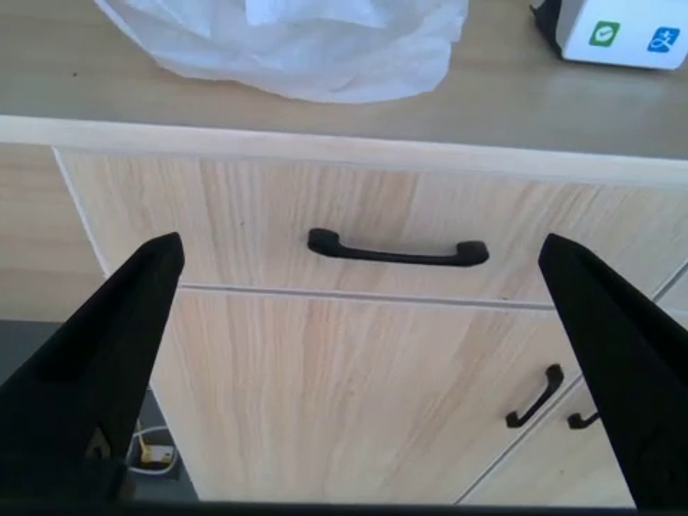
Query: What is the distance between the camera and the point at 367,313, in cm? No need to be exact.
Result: ~41 centimetres
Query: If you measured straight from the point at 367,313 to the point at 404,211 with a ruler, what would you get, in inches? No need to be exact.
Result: ~5 inches
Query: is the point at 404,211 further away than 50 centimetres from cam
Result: nope
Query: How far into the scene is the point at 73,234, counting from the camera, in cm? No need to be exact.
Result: ~97 centimetres
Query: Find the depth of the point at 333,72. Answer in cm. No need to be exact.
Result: ~27 centimetres
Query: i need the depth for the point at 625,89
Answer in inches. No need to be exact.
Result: ~14 inches
